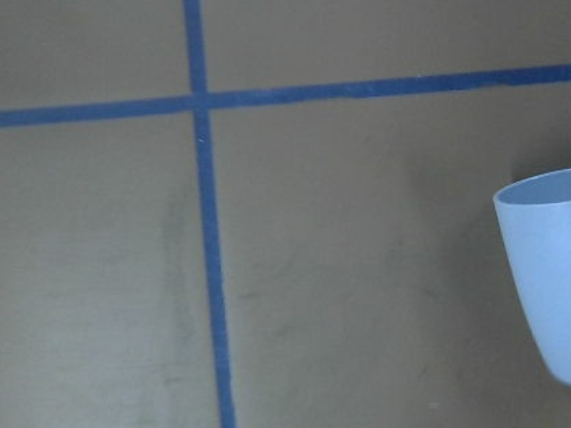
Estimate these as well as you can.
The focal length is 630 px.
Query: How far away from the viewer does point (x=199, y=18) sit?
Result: about 37.5 cm
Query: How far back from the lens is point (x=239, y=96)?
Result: about 37.6 cm
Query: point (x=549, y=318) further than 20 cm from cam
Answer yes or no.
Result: yes
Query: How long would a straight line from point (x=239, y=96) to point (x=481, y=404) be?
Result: about 23.6 cm
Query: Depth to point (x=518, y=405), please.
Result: about 37.4 cm
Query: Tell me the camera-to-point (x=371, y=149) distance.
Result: about 37.0 cm
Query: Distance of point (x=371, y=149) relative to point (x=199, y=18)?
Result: about 12.5 cm
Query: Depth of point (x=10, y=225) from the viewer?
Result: about 40.1 cm
